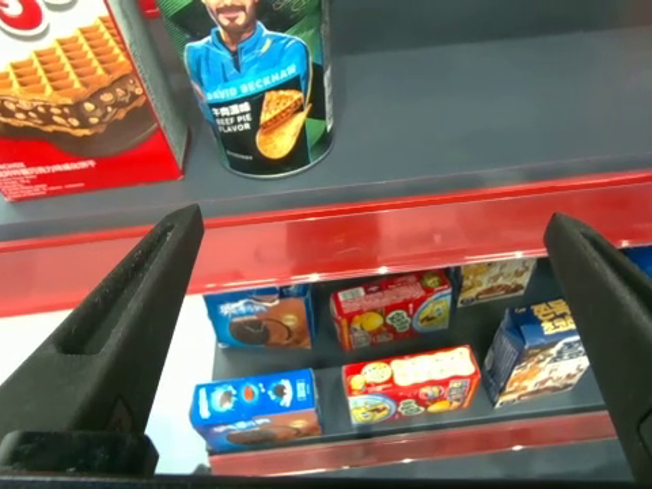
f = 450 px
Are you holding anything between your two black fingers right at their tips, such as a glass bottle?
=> No
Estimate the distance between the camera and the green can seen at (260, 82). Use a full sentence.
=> In camera coordinates, the green can seen at (260, 82) has a depth of 7.9 in.
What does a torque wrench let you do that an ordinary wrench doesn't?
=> It lets you tighten a bolt to a specific, measured torque.
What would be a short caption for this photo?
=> Gripper facing shelves of packaged snacks
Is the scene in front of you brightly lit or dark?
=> Brightly lit
